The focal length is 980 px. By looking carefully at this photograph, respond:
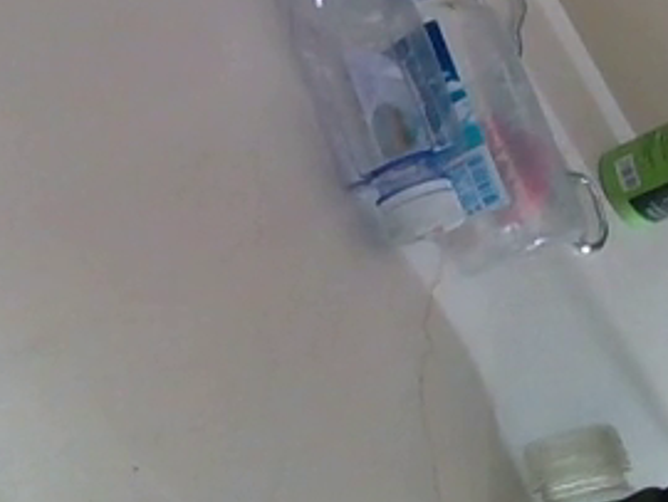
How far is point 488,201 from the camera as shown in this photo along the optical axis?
41.9 cm

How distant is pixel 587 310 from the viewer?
1.703 feet

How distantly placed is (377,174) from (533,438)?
14.2 centimetres

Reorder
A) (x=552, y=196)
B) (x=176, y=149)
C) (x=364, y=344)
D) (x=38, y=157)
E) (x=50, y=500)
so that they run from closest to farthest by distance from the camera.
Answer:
(x=50, y=500)
(x=38, y=157)
(x=176, y=149)
(x=364, y=344)
(x=552, y=196)

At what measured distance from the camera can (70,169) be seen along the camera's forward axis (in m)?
0.333

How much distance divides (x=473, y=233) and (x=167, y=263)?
0.528ft

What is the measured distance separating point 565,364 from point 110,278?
251 millimetres

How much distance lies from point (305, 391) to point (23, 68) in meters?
0.158

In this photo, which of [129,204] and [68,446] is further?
[129,204]

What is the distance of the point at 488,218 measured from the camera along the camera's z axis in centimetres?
43.4

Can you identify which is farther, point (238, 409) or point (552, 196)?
point (552, 196)

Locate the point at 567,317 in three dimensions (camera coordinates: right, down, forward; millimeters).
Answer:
(117, 32, 505)

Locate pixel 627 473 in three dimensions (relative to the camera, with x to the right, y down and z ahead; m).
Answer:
(0.140, 0.105, 0.493)

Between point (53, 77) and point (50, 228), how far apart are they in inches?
2.31

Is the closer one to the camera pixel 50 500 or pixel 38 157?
pixel 50 500

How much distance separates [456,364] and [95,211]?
0.590 ft

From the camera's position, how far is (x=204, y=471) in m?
0.332

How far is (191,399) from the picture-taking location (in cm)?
33.8

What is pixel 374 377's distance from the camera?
40.0 centimetres

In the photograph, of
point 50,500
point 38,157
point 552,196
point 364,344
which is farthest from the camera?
point 552,196

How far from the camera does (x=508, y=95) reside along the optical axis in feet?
1.452

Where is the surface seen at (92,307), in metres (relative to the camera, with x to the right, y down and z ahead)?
(-0.080, 0.019, 0.322)

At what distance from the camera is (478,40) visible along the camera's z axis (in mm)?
444
